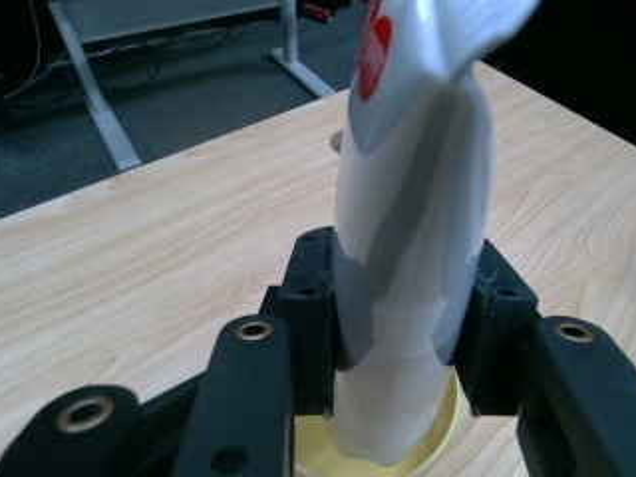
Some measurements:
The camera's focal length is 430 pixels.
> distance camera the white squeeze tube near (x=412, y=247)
2.6 in from the camera.
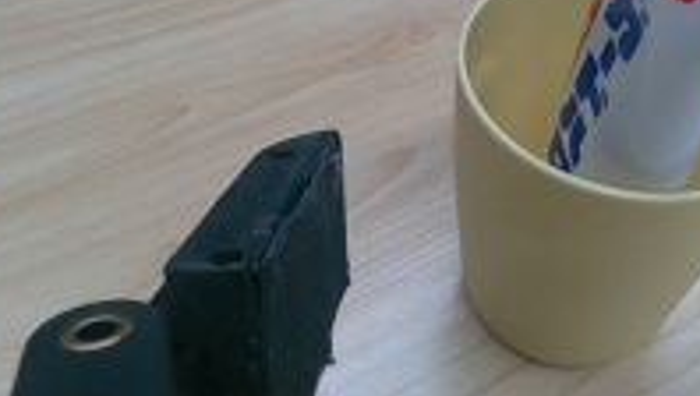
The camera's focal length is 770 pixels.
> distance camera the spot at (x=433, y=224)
10.9 in from the camera.
